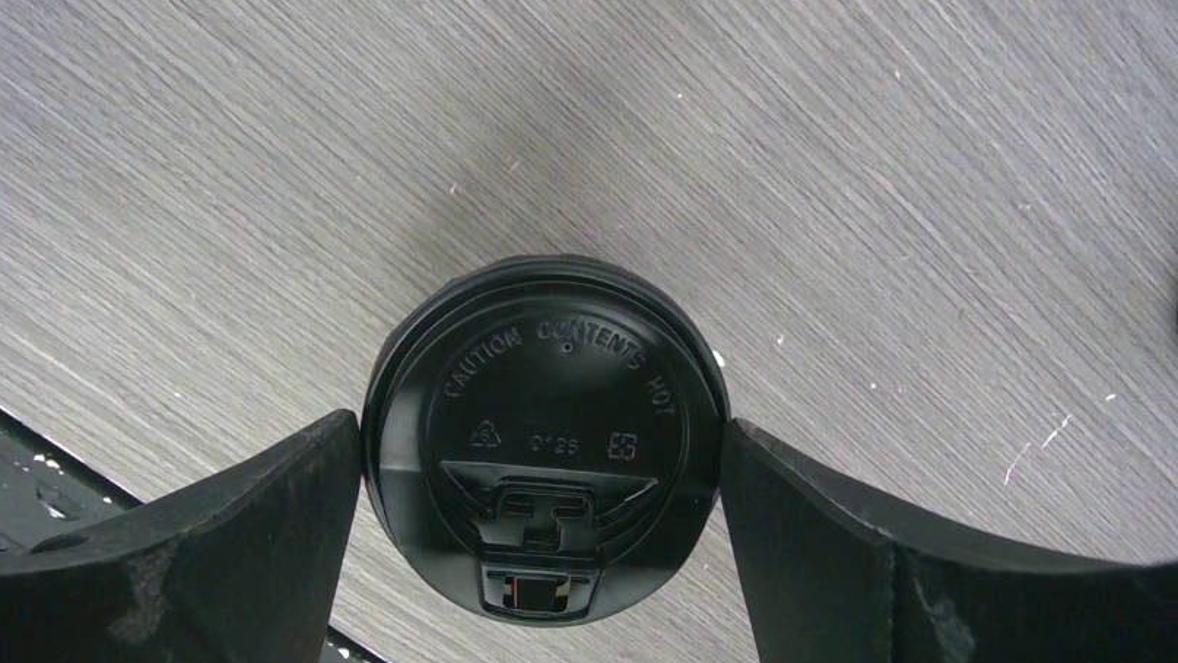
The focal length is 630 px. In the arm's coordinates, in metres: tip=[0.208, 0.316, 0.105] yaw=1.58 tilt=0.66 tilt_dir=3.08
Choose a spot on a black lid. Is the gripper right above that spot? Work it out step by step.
Black lid: at (548, 412)
Where the gripper would land: (538, 430)
Gap right in the image ≈ 0.001 m
Gap up in the image ≈ 0.007 m
Image right, in the arm's axes = (cos(yaw), sin(yaw)) = (cos(1.58), sin(1.58)) = (-0.009, 1.000)
Image up, in the arm's axes = (-sin(yaw), cos(yaw)) = (-1.000, -0.009)
Move = gap right × image right + gap up × image up = 0.001 × (-0.009, 1.000) + 0.007 × (-1.000, -0.009) = (-0.007, 0.001) m
Goal = tip + move = (0.208, 0.316) + (-0.007, 0.001) = (0.201, 0.317) m
Distance to move = √((-0.007)² + 0.001²) = 0.007 m
Lined up (within 0.02 m)? 0.007 < 0.02, so yes
